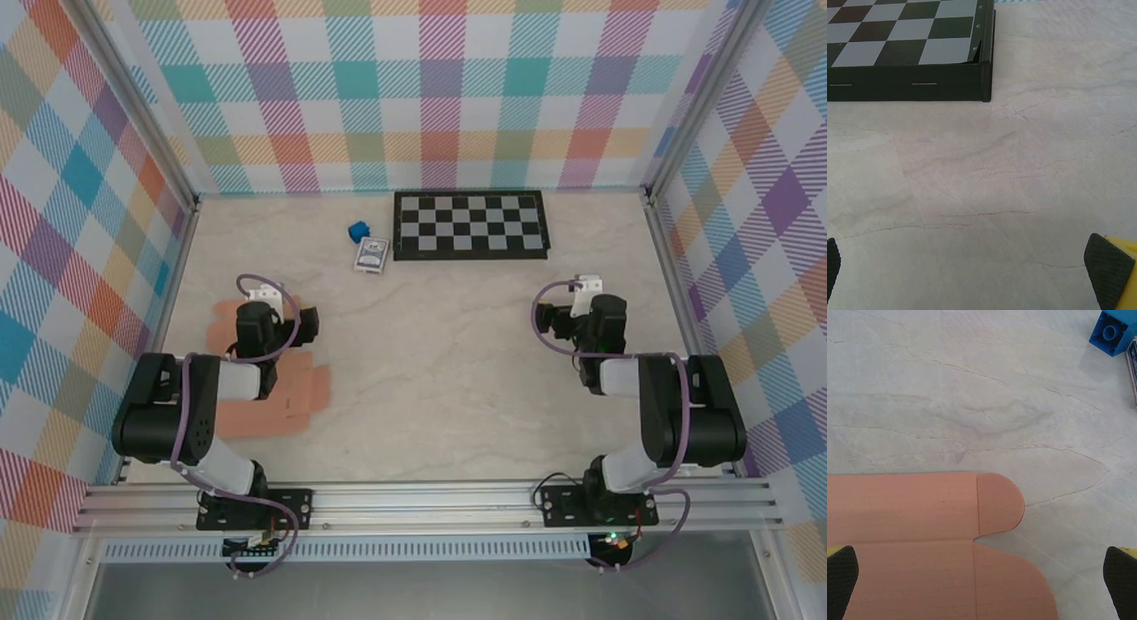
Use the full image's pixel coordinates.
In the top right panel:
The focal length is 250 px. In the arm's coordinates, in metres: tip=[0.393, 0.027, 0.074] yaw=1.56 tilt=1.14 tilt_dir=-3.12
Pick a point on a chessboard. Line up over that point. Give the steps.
Chessboard: at (871, 38)
Where the gripper would land: (971, 288)
Gap right in the image ~ -0.087 m
Gap up in the image ~ 0.209 m
Image right, in the arm's axes = (cos(yaw), sin(yaw)) = (cos(1.56), sin(1.56)) = (0.011, 1.000)
Image up, in the arm's axes = (-sin(yaw), cos(yaw)) = (-1.000, 0.011)
Move = gap right * image right + gap up * image up = -0.087 * (0.011, 1.000) + 0.209 * (-1.000, 0.011) = (-0.210, -0.085) m
Target = tip + move = (0.393, 0.027) + (-0.210, -0.085) = (0.183, -0.058) m
Length of the move = sqrt((-0.210)**2 + (-0.085)**2) = 0.227 m
Lined up before the move (within 0.02 m)? 0.227 >= 0.02, so no
